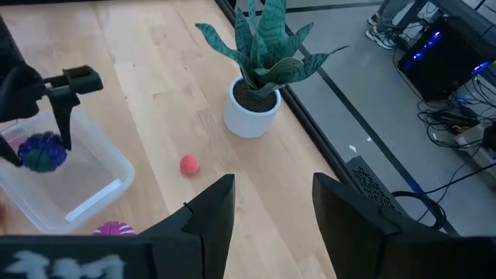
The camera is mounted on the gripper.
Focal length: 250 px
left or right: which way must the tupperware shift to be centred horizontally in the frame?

right

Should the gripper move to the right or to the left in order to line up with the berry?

left

